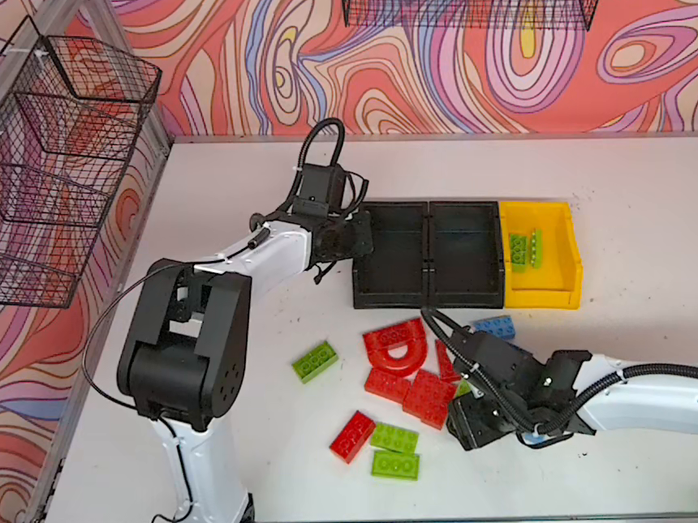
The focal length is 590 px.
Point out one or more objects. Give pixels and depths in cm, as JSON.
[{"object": "red lego", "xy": [359, 427], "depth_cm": 84.0}]
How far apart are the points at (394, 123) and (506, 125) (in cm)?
24.0
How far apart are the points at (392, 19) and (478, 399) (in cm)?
68.0
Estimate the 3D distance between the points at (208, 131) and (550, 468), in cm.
93.2
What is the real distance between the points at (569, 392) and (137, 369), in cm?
40.8
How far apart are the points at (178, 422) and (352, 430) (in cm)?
35.2
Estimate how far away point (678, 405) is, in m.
0.515
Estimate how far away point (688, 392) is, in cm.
51.4
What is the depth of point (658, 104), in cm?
124.8
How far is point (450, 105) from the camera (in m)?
1.236
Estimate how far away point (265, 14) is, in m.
1.072
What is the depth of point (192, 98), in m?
1.206
